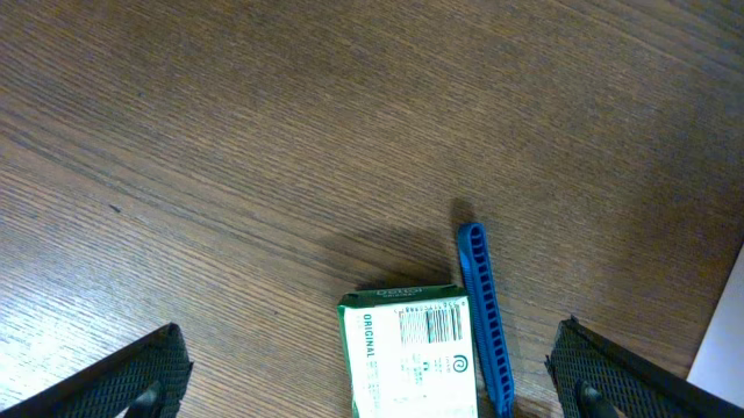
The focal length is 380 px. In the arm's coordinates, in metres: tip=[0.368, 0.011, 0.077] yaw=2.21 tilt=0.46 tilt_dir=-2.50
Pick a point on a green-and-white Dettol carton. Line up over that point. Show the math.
Green-and-white Dettol carton: pixel (407, 336)
Where the gripper would land: (371, 279)
Offset right in the picture ≈ 0.015 m
Offset up in the picture ≈ -0.019 m
Picture right, in the arm's axes = (cos(yaw), sin(yaw)) = (cos(2.21), sin(2.21)) = (-0.597, 0.803)
Picture up, in the arm's axes = (-sin(yaw), cos(yaw)) = (-0.803, -0.597)
Move = offset right × picture right + offset up × picture up = 0.015 × (-0.597, 0.803) + (-0.019) × (-0.803, -0.597) = (0.006, 0.023) m
Goal = tip + move = (0.368, 0.011) + (0.006, 0.023) = (0.374, 0.034) m
Distance to move = √(0.006² + 0.023²) = 0.024 m
Lined up already (within 0.02 m)? 0.024 ≥ 0.02, so no
